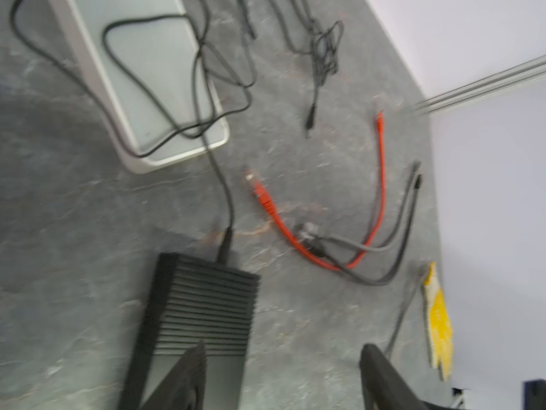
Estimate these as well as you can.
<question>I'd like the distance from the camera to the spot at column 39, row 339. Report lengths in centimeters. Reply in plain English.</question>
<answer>Relative to the camera, the spot at column 39, row 339 sits at a depth of 13.0 cm.</answer>
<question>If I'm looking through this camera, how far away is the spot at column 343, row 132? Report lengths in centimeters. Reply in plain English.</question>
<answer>The depth of the spot at column 343, row 132 is 37.5 cm.</answer>
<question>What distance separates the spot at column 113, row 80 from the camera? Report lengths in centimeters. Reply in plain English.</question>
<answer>The depth of the spot at column 113, row 80 is 15.0 cm.</answer>
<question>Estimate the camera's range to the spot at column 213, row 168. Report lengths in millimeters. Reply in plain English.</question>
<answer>The estimated depth of the spot at column 213, row 168 from the camera is 214 mm.</answer>
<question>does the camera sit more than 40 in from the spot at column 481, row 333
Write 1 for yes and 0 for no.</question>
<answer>0</answer>
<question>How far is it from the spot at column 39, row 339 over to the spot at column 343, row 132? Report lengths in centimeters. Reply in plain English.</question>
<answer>As the crow flies, the spot at column 39, row 339 to the spot at column 343, row 132 is 35.6 cm.</answer>
